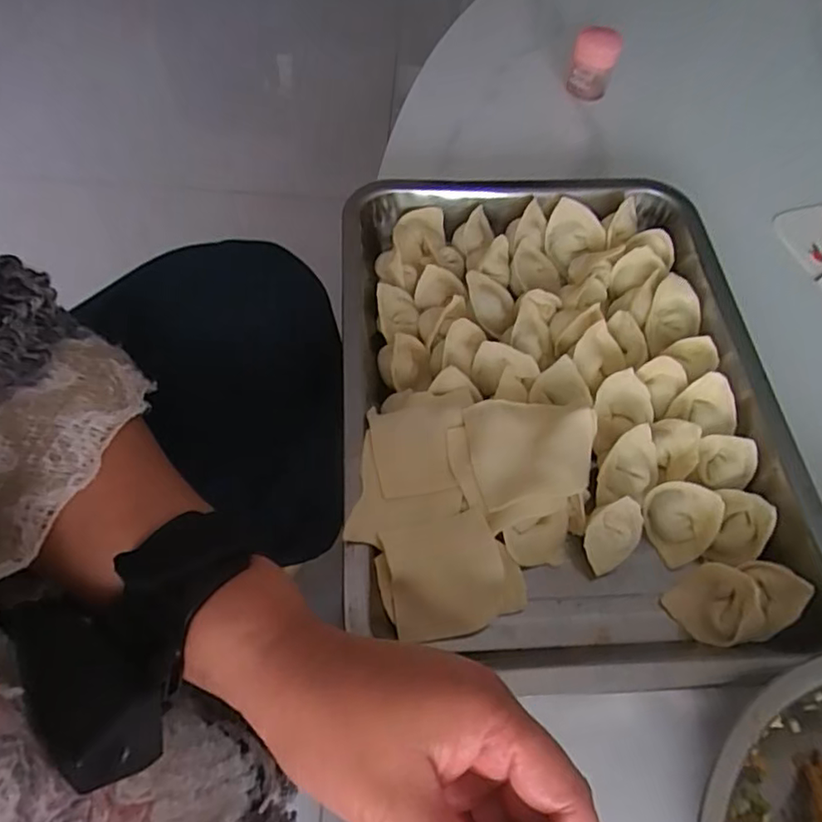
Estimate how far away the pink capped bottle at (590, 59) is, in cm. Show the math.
Edge pixels: (604, 26), (580, 100)
Actual size ≈ 7.2 cm
Size in pixels = √((604 - 580)² + (100 - 26)²) = 78 px
Focal length ≈ 610 px
Depth = focal length × actual size / size in pixels = 610 × 7.2 / 78 = 56.3 cm
